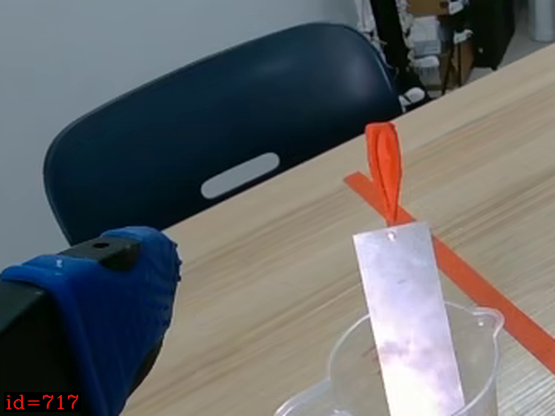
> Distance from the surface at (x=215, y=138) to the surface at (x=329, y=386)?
Just about 55.0 centimetres.
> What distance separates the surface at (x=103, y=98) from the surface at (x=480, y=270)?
Around 101.3 centimetres, point to point.
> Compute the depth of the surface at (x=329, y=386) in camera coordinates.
The camera is 34.8 centimetres from the surface at (x=329, y=386).
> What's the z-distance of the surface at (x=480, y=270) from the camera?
About 50.3 centimetres.
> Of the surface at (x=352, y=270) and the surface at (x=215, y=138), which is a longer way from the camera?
The surface at (x=215, y=138) is deeper.
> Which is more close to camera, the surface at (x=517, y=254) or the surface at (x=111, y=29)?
The surface at (x=517, y=254), it seems.
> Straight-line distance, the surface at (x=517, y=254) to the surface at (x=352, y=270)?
I'd say 13.6 centimetres.
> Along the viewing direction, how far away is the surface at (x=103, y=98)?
I'd estimate 135.1 centimetres.
